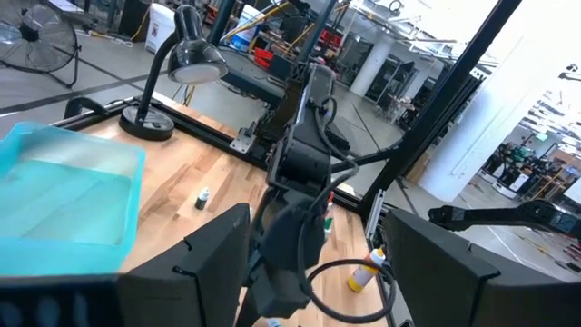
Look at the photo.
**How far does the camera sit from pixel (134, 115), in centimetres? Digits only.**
73.2

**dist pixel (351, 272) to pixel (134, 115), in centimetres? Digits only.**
63.5

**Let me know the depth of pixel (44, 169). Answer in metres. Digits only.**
0.493

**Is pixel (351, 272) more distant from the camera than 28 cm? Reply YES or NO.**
YES

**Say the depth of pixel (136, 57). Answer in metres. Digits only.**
3.422

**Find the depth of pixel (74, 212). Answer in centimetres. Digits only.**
44.9

